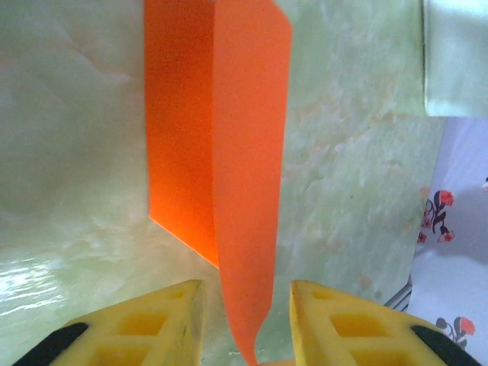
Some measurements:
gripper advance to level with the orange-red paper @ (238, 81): 9.2 centimetres
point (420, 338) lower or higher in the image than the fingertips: lower
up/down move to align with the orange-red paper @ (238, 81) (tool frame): 4.2 centimetres up
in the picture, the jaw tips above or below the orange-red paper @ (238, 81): below
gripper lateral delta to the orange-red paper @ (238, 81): 0.6 centimetres to the left
